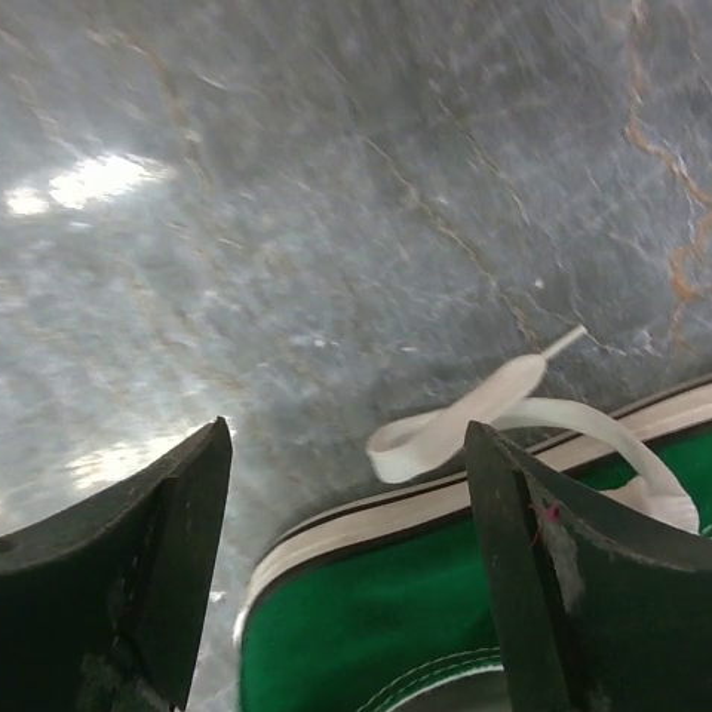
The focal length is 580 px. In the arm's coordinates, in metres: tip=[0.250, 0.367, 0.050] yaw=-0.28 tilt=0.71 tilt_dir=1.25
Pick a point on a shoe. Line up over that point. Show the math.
Shoe: pixel (365, 614)
Going straight down, the gripper lands at: (343, 403)
Error right in the picture ~ 0.004 m
Error up in the picture ~ -0.048 m
Picture right, in the arm's axes = (cos(yaw), sin(yaw)) = (cos(-0.28), sin(-0.28)) = (0.961, -0.276)
Picture up, in the arm's axes = (-sin(yaw), cos(yaw)) = (0.276, 0.961)
Move = error right * picture right + error up * picture up = 0.004 * (0.961, -0.276) + (-0.048) * (0.276, 0.961) = (-0.009, -0.047) m
New position = tip + move = (0.250, 0.367) + (-0.009, -0.047) = (0.241, 0.320) m
Distance to move = sqrt((-0.009)**2 + (-0.047)**2) = 0.048 m
Lined up before moving (within 0.02 m)? 0.048 >= 0.02, so no
